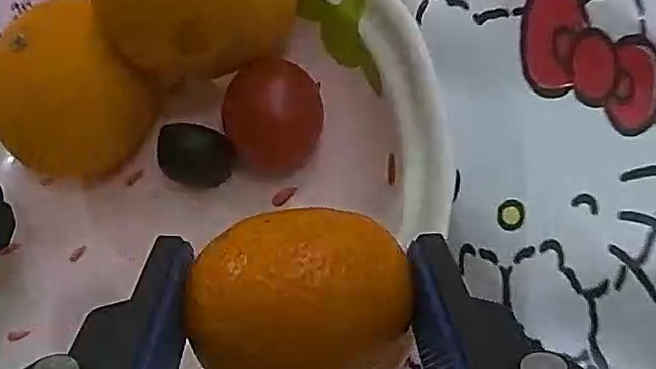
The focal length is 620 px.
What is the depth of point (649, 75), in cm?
14.0
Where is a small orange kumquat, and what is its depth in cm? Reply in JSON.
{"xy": [299, 301], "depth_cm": 9.6}
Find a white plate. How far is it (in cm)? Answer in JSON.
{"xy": [425, 132], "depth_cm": 15.3}
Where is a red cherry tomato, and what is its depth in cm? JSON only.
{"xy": [272, 115], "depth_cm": 17.7}
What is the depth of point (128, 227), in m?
0.208
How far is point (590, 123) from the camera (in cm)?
14.5
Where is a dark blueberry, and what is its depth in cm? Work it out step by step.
Position in the image: (194, 153)
Edges: (195, 123), (195, 189)
Size in pixels = 189 − 123 = 66 px
Physical size ≈ 2.2 cm
Distance = focal length × physical size ÷ size in pixels = 620 × 2.2 ÷ 66 = 20.7 cm
